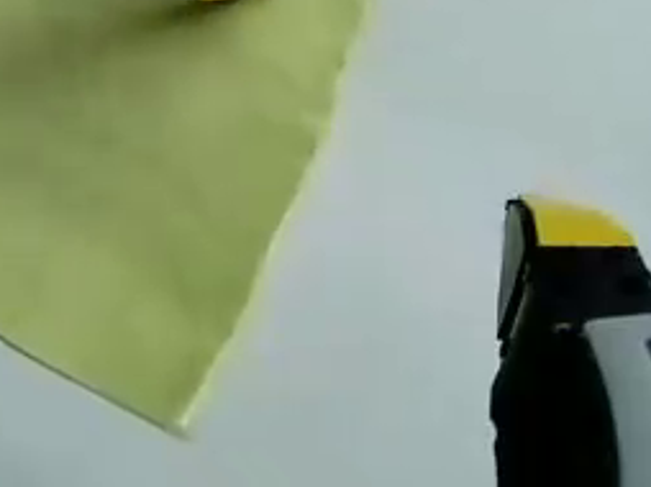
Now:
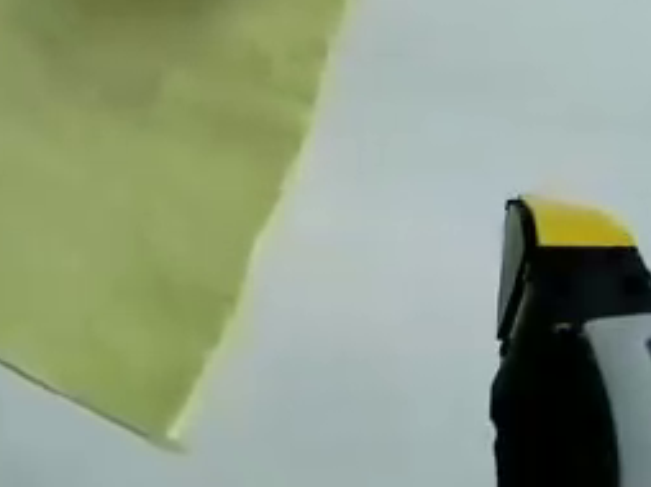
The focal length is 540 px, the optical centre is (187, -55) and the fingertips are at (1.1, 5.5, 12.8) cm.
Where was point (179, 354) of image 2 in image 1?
[190, 347]
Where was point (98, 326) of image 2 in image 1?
[112, 318]
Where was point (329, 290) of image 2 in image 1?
[338, 290]
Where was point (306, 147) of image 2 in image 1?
[321, 153]
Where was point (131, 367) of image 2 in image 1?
[142, 358]
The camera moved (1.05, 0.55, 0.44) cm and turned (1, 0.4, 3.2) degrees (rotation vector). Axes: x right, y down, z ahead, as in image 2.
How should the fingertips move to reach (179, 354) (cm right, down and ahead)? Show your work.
Match in image 1: (190, 347)
Lens distortion: too large to triangulate
Depth ≈ 14.3 cm
Right of the camera ≈ -0.3 cm
Down from the camera ≈ 13.7 cm
From the fingertips = (right, down, depth) − fingertips = (-0.3, 13.7, 14.3) − (1.1, 5.5, 12.8) = (-1.4, 8.2, 1.5) cm
Between the fingers? no
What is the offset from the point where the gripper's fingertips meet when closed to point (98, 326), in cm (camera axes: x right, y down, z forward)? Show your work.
Match in image 1: (112, 318)
Lens distortion: too large to triangulate
Depth ≈ 15.2 cm
Right of the camera ≈ -3.1 cm
Down from the camera ≈ 13.2 cm
From the fingertips = (right, down, depth) − fingertips = (-3.1, 13.2, 15.2) − (1.1, 5.5, 12.8) = (-4.2, 7.7, 2.4) cm
Between the fingers? no
